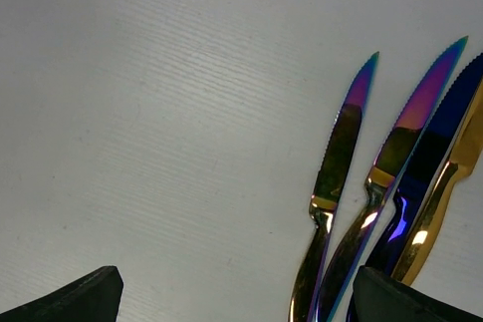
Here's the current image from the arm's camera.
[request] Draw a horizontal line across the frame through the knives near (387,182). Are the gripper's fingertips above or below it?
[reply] Below
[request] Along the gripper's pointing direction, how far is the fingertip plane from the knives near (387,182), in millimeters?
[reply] 113mm
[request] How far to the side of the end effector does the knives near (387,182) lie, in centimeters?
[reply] Right 10.3cm
